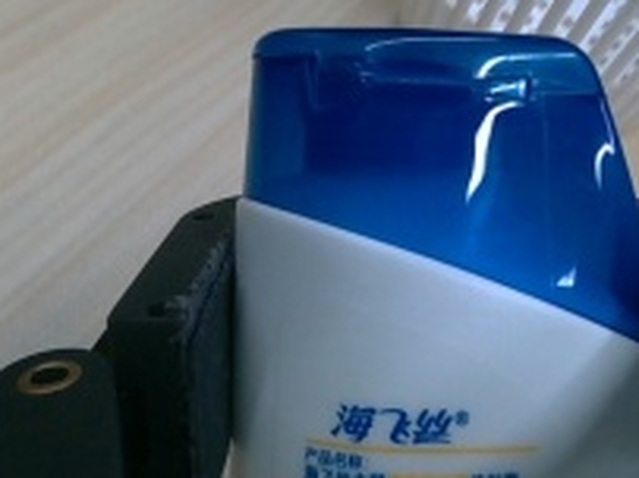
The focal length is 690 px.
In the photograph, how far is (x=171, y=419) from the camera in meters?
0.073

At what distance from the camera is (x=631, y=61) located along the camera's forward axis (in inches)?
7.23

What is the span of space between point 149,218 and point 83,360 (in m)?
0.118

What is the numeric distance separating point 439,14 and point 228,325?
0.146 meters

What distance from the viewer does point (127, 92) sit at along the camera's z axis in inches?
7.93

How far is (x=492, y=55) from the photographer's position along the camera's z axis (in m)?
0.075

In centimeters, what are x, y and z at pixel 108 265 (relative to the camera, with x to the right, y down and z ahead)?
(-5.3, 0.6, 17.8)

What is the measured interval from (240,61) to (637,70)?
0.390ft

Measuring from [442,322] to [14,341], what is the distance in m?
0.127

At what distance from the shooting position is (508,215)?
0.242 feet

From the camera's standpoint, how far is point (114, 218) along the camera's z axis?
18.4 centimetres

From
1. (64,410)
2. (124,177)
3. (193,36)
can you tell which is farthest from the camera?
(193,36)

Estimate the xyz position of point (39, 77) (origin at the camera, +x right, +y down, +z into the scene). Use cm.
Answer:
(-7.9, -4.6, 19.9)

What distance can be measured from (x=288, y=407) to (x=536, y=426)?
28 mm

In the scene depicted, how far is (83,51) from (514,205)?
0.168m

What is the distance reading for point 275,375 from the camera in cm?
8.0

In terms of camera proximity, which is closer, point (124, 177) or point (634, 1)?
point (634, 1)

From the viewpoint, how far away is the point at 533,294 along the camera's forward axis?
7.3cm

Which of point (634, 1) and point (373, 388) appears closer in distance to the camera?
point (373, 388)

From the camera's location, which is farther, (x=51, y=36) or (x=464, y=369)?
(x=51, y=36)

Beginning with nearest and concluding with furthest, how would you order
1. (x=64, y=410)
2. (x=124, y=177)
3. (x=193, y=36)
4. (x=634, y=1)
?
1. (x=64, y=410)
2. (x=634, y=1)
3. (x=124, y=177)
4. (x=193, y=36)

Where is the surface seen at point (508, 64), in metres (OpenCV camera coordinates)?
(0.021, -0.020, 0.075)

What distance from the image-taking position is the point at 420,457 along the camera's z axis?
2.92 inches
